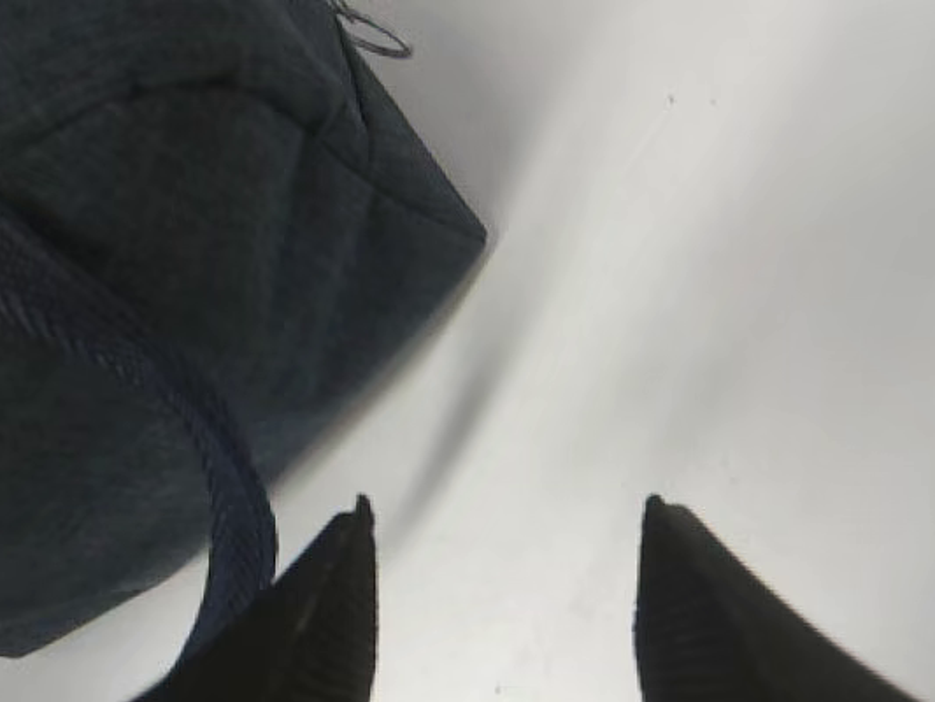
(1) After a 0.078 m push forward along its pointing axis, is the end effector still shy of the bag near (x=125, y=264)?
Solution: No
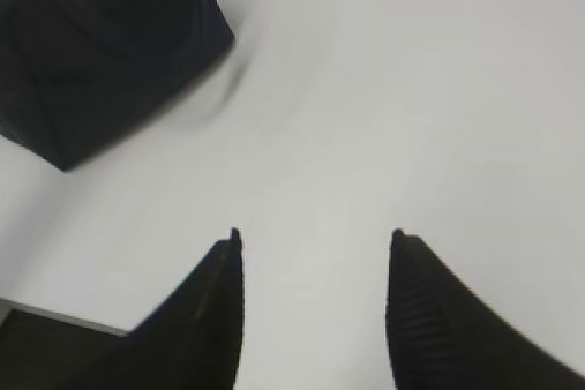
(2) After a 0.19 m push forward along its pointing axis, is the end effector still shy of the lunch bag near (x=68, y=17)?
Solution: Yes
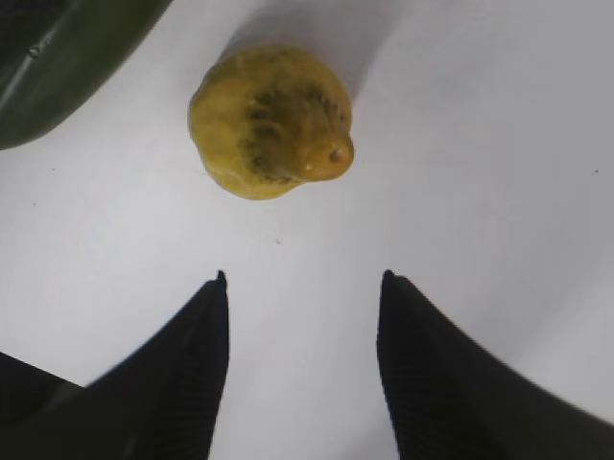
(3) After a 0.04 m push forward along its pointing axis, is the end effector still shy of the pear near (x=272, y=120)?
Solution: Yes
